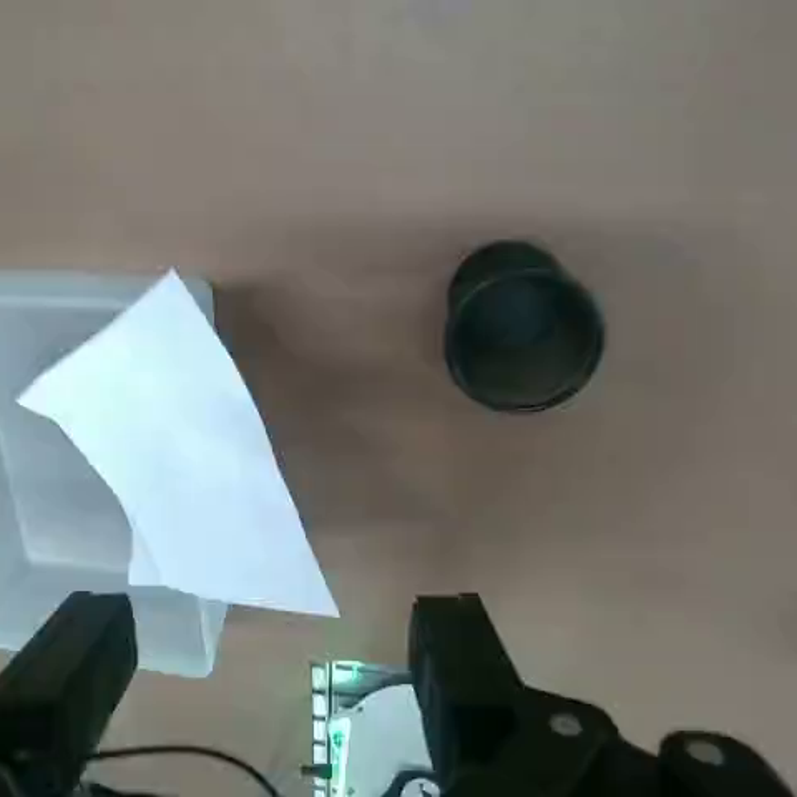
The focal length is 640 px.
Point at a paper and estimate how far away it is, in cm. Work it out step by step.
Location: (151, 397)
Opposite edges: (96, 334), (265, 606)
Size in the image = √((265 − 96)² + (606 − 334)²) = 320 px
Real size ≈ 21.3 cm
Depth = focal length × real size / size in the image = 640 × 21.3 / 320 = 42.6 cm
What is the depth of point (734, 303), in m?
0.43
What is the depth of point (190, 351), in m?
0.36
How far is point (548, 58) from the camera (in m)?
0.39
